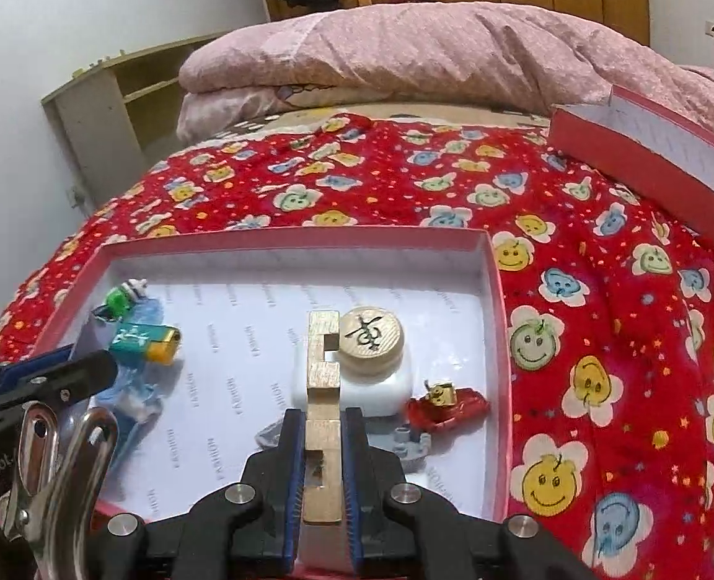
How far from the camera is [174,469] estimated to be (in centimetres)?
15.9

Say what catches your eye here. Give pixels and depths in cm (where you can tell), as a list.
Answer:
- notched wooden bar (323, 401): 12.4 cm
- red boat (450, 404): 15.6 cm
- lid (661, 178)

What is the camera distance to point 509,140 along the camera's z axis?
412 mm

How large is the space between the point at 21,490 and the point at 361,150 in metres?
0.426

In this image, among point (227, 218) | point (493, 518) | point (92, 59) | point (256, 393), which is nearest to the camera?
point (493, 518)

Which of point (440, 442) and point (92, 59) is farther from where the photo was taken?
point (92, 59)

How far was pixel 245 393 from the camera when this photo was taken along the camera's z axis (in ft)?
0.610

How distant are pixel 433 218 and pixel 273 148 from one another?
0.263 meters

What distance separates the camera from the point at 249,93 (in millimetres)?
706

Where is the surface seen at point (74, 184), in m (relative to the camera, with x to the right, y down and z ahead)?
(-1.138, -0.465, 1.205)

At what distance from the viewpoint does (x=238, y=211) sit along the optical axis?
321 mm

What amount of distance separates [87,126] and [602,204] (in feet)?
5.122

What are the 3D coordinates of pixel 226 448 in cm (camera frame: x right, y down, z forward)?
(-6.3, 7.7, 16.6)

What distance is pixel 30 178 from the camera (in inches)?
38.97

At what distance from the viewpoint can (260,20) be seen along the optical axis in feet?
8.389

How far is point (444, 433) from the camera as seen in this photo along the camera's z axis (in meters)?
0.160

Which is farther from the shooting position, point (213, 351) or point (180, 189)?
point (180, 189)

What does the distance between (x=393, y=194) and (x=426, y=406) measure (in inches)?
8.08
